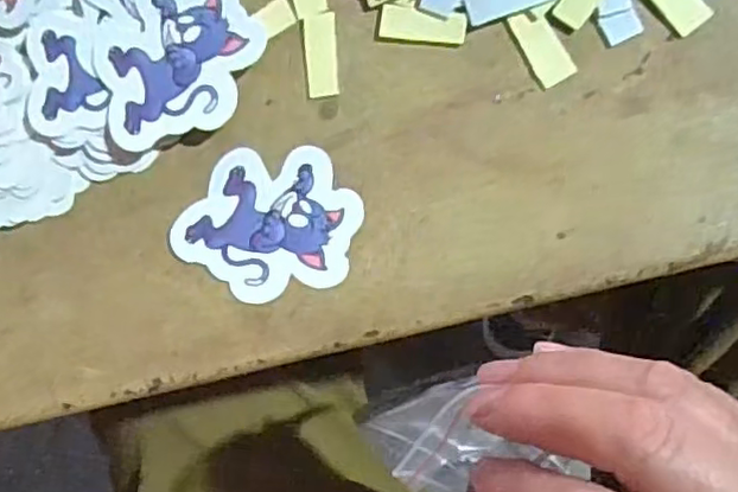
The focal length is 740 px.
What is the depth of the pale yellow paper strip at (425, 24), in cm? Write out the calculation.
Edge pixels: (379, 20), (466, 31)
True span ≈ 2.9 cm
Span in the image = √((466 − 379)² + (31 − 20)²) = 88 px
Depth = focal length × true span / span in the image = 740 × 2.9 / 88 = 24.4 cm
